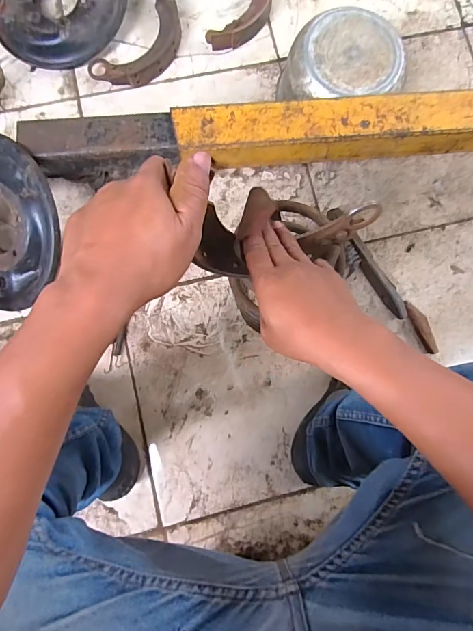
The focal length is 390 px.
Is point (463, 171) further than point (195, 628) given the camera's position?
Yes

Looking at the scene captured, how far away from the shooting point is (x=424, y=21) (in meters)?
0.747

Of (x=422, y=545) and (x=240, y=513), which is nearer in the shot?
(x=422, y=545)

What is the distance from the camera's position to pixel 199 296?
711mm

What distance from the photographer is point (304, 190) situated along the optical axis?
2.378ft

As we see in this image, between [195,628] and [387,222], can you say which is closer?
[195,628]

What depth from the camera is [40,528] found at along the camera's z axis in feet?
1.019

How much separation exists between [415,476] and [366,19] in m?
0.694

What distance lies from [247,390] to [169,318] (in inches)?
7.48

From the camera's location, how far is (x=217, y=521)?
26.58 inches

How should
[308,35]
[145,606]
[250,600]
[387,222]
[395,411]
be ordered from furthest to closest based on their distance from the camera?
1. [387,222]
2. [308,35]
3. [250,600]
4. [145,606]
5. [395,411]

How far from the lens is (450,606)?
29.5 cm

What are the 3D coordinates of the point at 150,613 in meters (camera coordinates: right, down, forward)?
(-0.063, 0.218, 0.298)

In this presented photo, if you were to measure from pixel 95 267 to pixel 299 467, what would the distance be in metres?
0.538

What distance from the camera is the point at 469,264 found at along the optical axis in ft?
2.355

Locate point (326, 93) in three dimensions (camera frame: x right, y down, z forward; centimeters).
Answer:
(14.9, -36.8, 61.3)

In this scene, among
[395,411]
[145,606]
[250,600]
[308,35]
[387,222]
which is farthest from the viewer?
[387,222]

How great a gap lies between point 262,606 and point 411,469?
0.170 metres

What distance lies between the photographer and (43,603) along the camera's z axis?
0.869ft

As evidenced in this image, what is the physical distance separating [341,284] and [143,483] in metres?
0.540

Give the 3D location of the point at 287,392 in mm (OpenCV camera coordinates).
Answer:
(92, 137, 695)

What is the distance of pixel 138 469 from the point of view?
25.98 inches

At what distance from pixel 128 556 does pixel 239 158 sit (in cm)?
52.8
